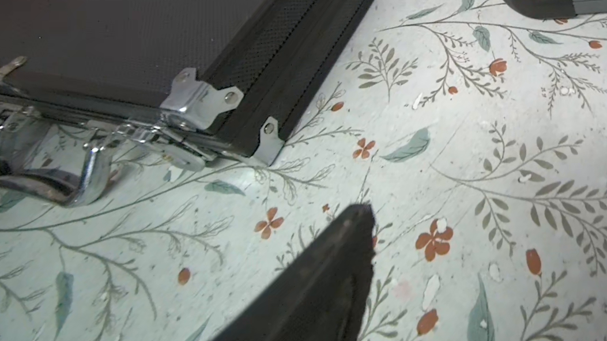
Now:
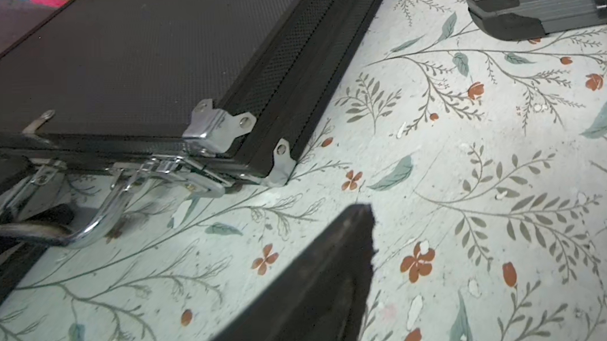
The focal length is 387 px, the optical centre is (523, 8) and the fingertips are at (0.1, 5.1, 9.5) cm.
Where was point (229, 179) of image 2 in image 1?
[210, 153]
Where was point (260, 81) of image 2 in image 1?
[251, 53]
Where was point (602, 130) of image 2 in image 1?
out of view
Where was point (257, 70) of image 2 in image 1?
[249, 41]
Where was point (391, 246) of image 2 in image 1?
[406, 221]
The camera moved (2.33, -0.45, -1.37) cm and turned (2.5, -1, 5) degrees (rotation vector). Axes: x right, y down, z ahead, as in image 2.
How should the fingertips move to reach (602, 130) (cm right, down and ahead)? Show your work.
Same point in image 1: out of view, so can't triangulate
Depth ≈ 21.6 cm
Right of the camera ≈ 4.4 cm
Down from the camera ≈ 6.3 cm
Offset = (right, down, depth) - fingertips = (4.4, 6.3, 21.6) - (0.1, 5.1, 9.5) = (4.3, 1.2, 12.1) cm
Between the fingers? no
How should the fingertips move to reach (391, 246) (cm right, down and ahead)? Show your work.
Same point in image 1: (406, 221)
Lens distortion: small
With the camera's turn undone = (406, 221) rotated by (-2.5, 1, -5) degrees = (430, 252)
Disparity in x = 430 - 391 = 39 px
Pixels from centre = 430 - 523 = -93 px
Depth = (focal length · move right - pixels from centre · move ahead) / disparity = (387 · 2.33 - (-93) · (-1.37)) / 39 = (901.71 - 127.41) / 39 = 774.3 / 39 = 19.9 cm
Right of the camera ≈ -6.8 cm
Down from the camera ≈ 11.4 cm
Offset = (right, down, depth) - fingertips = (-6.8, 11.4, 19.9) - (0.1, 5.1, 9.5) = (-6.9, 6.3, 10.4) cm
Between the fingers? no
